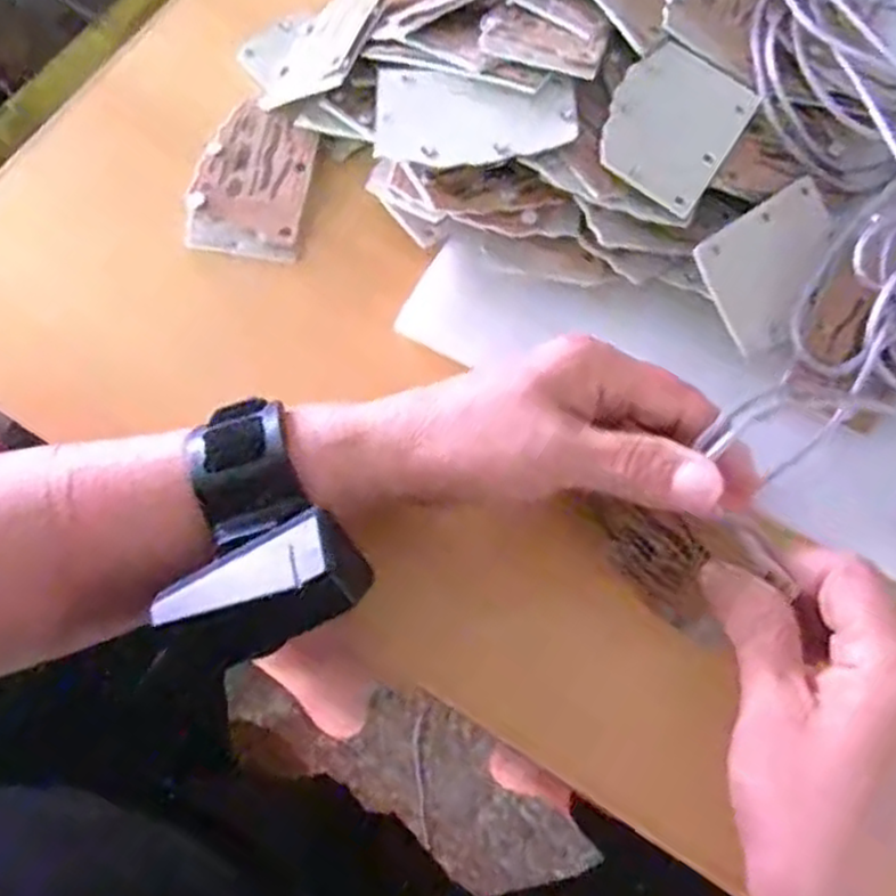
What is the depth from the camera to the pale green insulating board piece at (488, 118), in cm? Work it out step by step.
Edge pixels: (376, 115), (578, 127)
True size across the line of sight ≈ 8.6 cm
Apparent size = √((578 - 376)² + (127 - 115)²) = 202 px
Focal length ≈ 820 px
Depth = focal length · true size / apparent size = 820 · 8.6 / 202 = 34.9 cm
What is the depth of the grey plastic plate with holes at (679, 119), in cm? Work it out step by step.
Edge pixels: (707, 62), (629, 185)
True size across the line of sight ≈ 6.4 cm
Apparent size = √((707 - 629)² + (185 - 62)²) = 146 px
Depth = focal length · true size / apparent size = 820 · 6.4 / 146 = 35.9 cm
